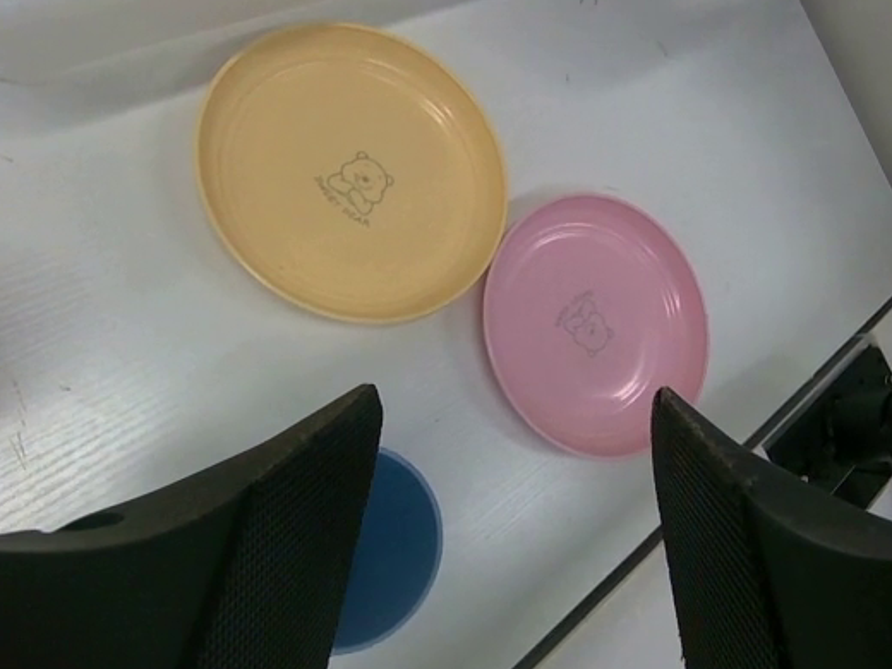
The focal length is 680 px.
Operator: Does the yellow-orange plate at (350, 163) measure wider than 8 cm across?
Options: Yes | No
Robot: Yes
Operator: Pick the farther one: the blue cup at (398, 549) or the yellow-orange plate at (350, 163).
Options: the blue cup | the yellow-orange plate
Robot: the yellow-orange plate
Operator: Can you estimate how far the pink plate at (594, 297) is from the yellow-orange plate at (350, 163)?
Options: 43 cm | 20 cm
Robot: 20 cm
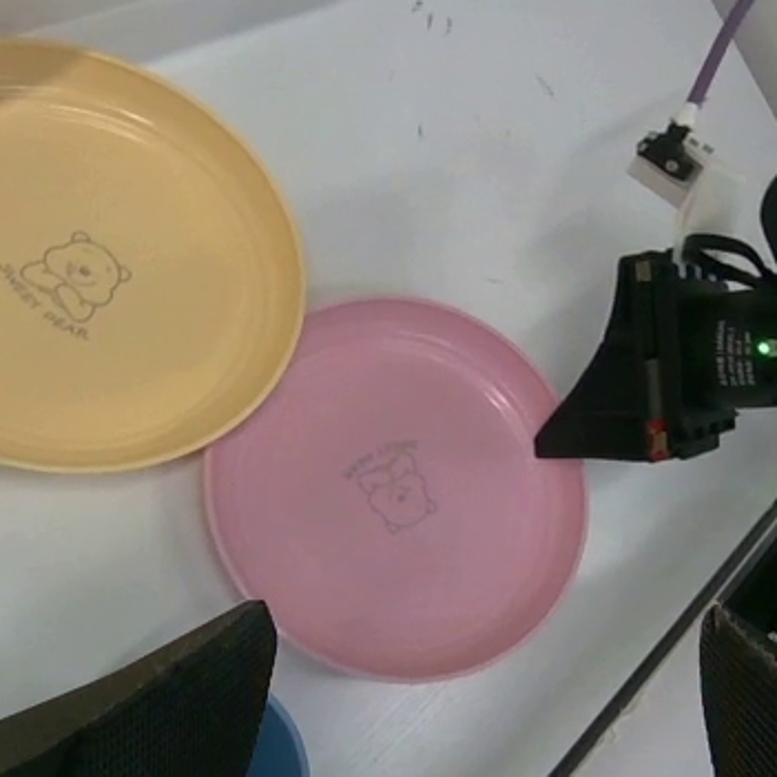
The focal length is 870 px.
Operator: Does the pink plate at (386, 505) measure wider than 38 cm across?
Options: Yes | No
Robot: No
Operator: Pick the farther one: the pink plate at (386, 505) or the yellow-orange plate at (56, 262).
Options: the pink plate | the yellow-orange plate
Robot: the pink plate
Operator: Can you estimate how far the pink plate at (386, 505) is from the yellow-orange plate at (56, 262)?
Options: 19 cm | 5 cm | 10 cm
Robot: 19 cm
